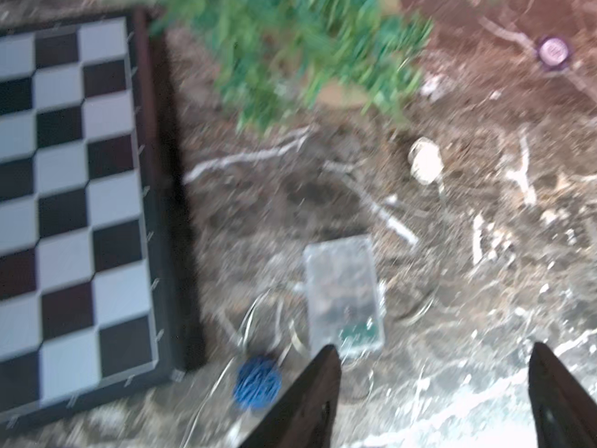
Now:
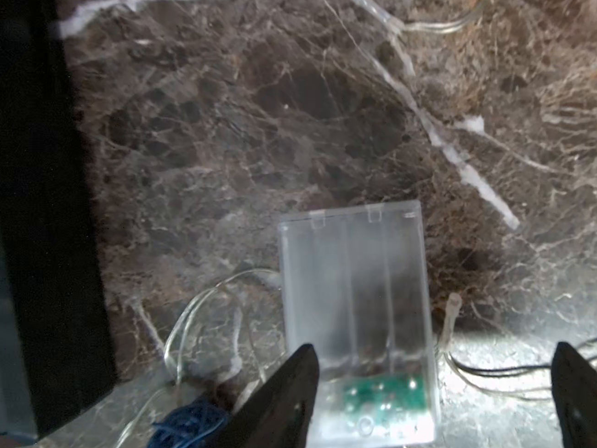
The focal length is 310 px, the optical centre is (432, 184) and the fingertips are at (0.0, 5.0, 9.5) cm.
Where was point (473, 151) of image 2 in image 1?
[393, 210]
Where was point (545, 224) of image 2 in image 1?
[429, 239]
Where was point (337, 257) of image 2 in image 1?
[331, 268]
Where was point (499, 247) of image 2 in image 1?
[409, 253]
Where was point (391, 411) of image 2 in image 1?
[361, 335]
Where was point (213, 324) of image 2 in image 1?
[264, 317]
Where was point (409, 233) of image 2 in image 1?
[366, 251]
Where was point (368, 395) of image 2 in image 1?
[348, 332]
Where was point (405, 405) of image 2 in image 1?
[368, 332]
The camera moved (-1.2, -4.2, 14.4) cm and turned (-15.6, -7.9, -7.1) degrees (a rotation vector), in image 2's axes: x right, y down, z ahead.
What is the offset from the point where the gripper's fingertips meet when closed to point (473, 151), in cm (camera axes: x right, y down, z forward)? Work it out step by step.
Match in image 1: (393, 210)
Lens distortion: small
Without the rotation = (393, 210) rotated by (15.6, 7.9, 7.1) degrees = (438, 123)
Shift in x = 438 - 473 = -35 px
Pixels from centre = 438 - 432 = 6 px
Depth = (focal length · move right - pixels from centre · move ahead) / shift = (310 · (-1.2) - 6 · 14.4) / (-35) = (-372 - 86.4) / (-35) = -458.4 / (-35) = 13.1 cm
Right of the camera = (x - centre x) · depth / focal length = (473 - 432) · 13.1 / 310 = 1.7 cm
Down from the camera = (y - centre y) · depth / focal length = (151 - 184) · 13.1 / 310 = -1.4 cm
From the fingertips = (right, down, depth) - fingertips = (1.7, -1.4, 13.1) - (0.0, 5.0, 9.5) = (1.7, -6.4, 3.6) cm
If I closed now, would that point be between the fingertips? no
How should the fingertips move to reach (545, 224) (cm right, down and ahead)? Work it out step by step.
Match in image 1: (429, 239)
Lens distortion: small
Without the rotation = (429, 239) rotated by (15.6, 7.9, 7.1) degrees = (470, 156)
Shift in x = 470 - 545 = -75 px
Pixels from centre = 470 - 432 = 38 px
Depth = (focal length · move right - pixels from centre · move ahead) / shift = (310 · (-1.2) - 38 · 14.4) / (-75) = (-372 - 547.2) / (-75) = -919.2 / (-75) = 12.3 cm
Right of the camera = (x - centre x) · depth / focal length = (545 - 432) · 12.3 / 310 = 4.5 cm
Down from the camera = (y - centre y) · depth / focal length = (224 - 184) · 12.3 / 310 = 1.6 cm
From the fingertips = (right, down, depth) - fingertips = (4.5, 1.6, 12.3) - (0.0, 5.0, 9.5) = (4.5, -3.4, 2.8) cm
If I closed now, would that point be between the fingertips? no
